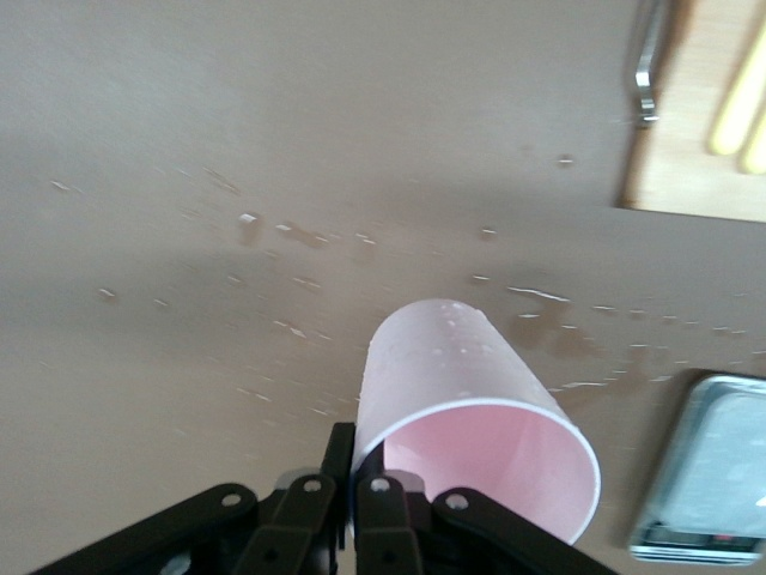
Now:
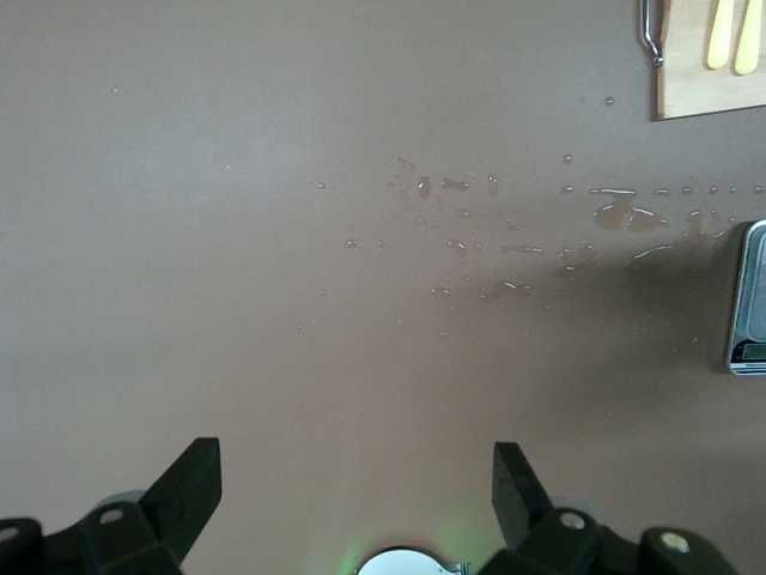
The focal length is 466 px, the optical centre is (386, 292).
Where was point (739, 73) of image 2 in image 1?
[747, 170]
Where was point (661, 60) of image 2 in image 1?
[650, 120]
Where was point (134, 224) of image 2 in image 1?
out of view
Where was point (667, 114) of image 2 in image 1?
[639, 203]
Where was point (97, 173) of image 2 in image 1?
out of view
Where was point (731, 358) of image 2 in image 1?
[637, 540]
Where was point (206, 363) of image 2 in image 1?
out of view
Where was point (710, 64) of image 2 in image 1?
[714, 145]
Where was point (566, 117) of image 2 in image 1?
[498, 170]
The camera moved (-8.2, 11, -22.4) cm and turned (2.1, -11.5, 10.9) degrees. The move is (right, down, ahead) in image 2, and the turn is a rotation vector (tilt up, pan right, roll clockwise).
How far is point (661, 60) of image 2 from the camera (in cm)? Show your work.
Same point in image 1: (650, 120)
Lens distortion: small
With the camera's turn undone = (650, 120) rotated by (-2.1, 11.5, -10.9) degrees = (742, 54)
Parallax in x = 742 - 661 = 81 px
Pixels from centre = 742 - 386 = 356 px
Depth = (focal length · move right - pixels from centre · move ahead) / parallax = (466 · (-8.2) - 356 · (-22.4)) / 81 = (-3821.2 - (-7974.4)) / 81 = 4153.2 / 81 = 51.3 cm
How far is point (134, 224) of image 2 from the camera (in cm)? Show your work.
Same point in image 1: out of view, so can't triangulate
Depth ≈ 58.9 cm
